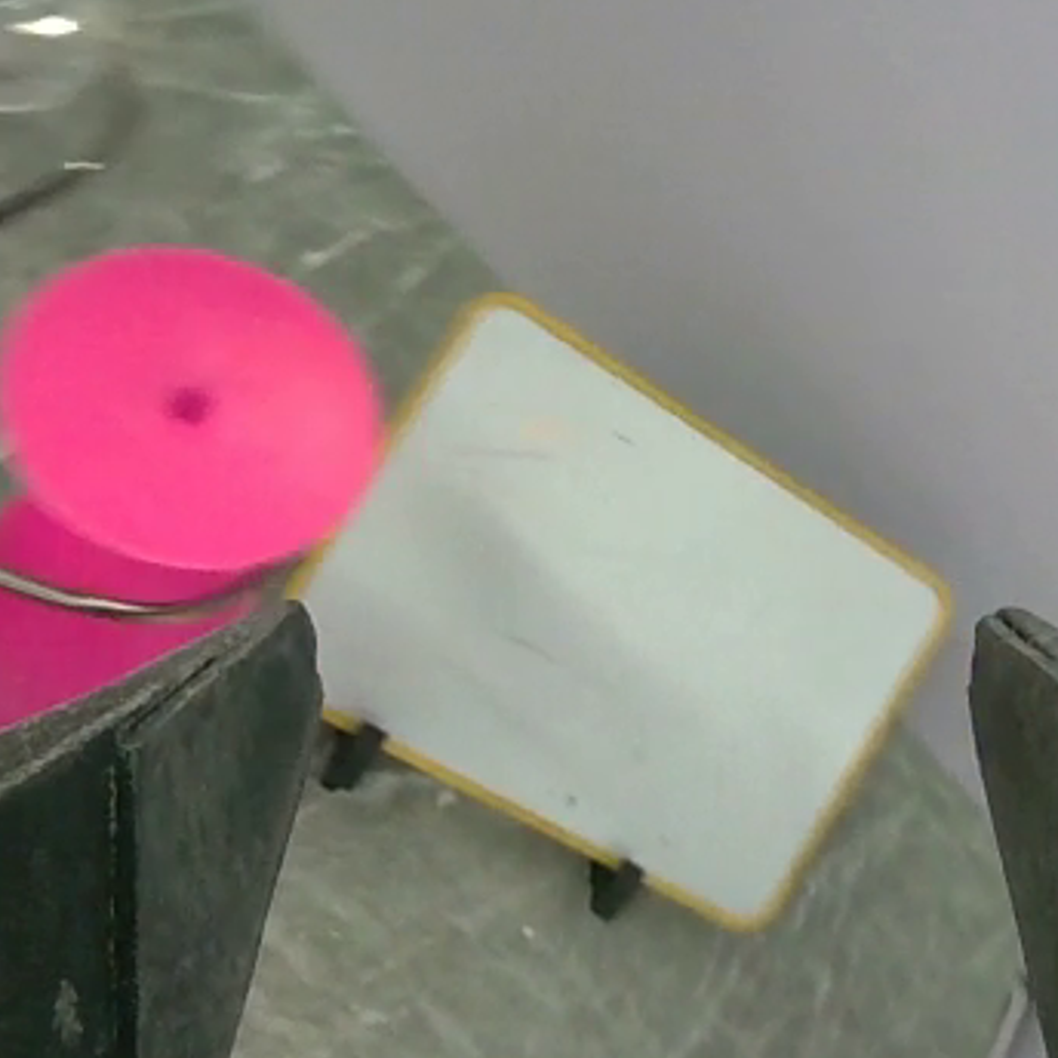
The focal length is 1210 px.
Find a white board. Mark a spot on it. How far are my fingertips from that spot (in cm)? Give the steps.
Where the fingertips would meet: pixel (665, 617), depth ~ 14.9 cm
White board: pixel (588, 613), depth ~ 58.6 cm
Forward = object depth - fingertip depth = 58.6 - 14.9 = 43.7 cm
Right of the fingertips ~ -4.6 cm
Down from the fingertips ~ 4.8 cm
Straight-line distance = sqrt(forward**2 + right**2 + down**2) = sqrt(43.7**2 + (-4.6)**2 + 4.8**2) = 44.2 cm
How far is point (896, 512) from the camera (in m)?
0.676
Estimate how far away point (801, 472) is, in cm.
69.7
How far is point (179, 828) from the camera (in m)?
0.110
